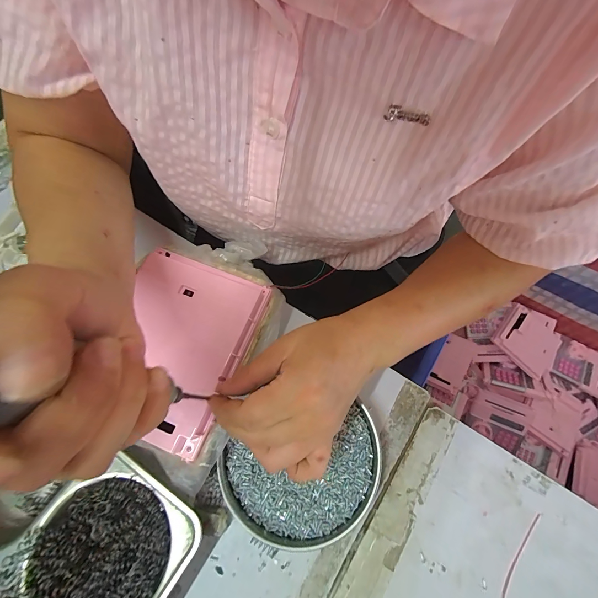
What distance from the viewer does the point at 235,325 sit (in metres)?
0.283

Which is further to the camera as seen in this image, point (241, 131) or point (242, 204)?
point (242, 204)

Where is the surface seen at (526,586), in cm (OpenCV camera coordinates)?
(17.5, 22.1, 24.4)

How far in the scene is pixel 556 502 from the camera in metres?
0.265

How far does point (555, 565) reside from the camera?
0.249m

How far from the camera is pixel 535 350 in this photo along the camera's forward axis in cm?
86.2

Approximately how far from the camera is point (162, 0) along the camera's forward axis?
0.167 metres

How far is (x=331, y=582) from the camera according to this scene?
25.6cm

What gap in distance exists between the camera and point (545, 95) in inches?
6.65

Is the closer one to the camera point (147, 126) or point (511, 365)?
point (147, 126)

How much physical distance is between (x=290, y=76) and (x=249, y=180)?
0.082 meters

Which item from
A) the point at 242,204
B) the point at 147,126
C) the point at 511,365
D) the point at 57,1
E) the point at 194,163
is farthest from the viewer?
the point at 511,365

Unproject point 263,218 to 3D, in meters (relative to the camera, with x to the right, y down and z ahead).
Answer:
(-0.032, -0.074, 0.291)

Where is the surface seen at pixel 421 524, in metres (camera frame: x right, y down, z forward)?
(0.101, 0.187, 0.262)

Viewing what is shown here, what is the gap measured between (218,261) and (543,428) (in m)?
0.938

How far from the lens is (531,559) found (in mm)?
251

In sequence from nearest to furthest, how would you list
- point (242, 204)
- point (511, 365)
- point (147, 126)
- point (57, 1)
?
point (57, 1)
point (147, 126)
point (242, 204)
point (511, 365)

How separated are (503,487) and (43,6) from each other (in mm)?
471

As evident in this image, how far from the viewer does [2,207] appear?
0.416m

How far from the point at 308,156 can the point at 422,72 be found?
0.288ft

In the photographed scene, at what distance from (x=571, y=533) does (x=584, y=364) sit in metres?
0.854

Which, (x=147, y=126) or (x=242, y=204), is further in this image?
(x=242, y=204)

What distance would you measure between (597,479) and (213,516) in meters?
1.017
